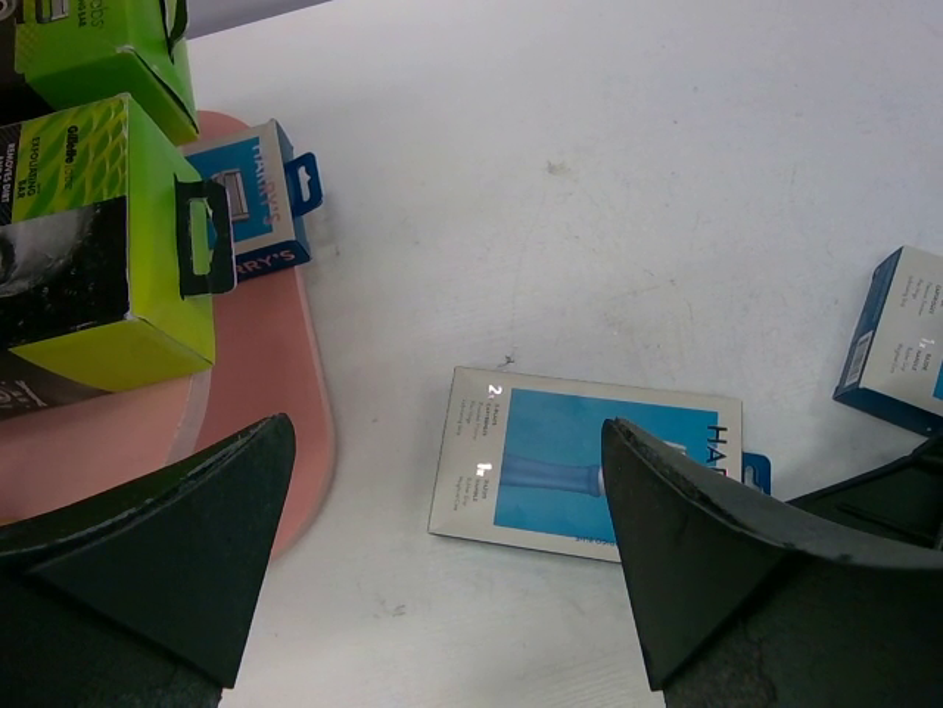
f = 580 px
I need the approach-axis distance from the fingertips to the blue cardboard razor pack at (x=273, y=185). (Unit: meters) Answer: About 0.286 meters, forward only.
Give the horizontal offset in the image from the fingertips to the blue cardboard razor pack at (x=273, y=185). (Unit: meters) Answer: Best guess: 0.143 meters left.
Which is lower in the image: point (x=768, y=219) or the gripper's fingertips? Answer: In the image, the gripper's fingertips appear lower than point (x=768, y=219).
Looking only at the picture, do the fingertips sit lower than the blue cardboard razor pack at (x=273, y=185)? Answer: Yes.
